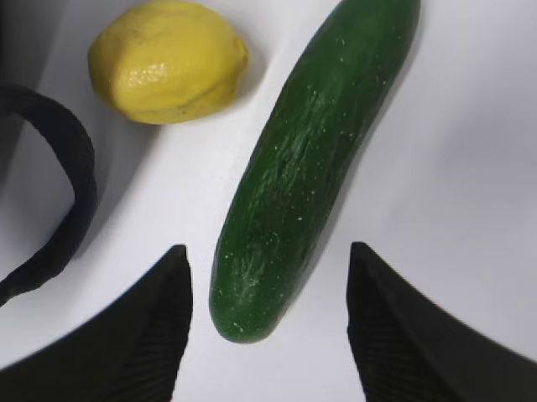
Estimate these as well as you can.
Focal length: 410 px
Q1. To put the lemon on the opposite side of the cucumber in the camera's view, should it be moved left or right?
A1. right

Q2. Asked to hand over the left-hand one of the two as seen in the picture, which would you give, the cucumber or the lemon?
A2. the lemon

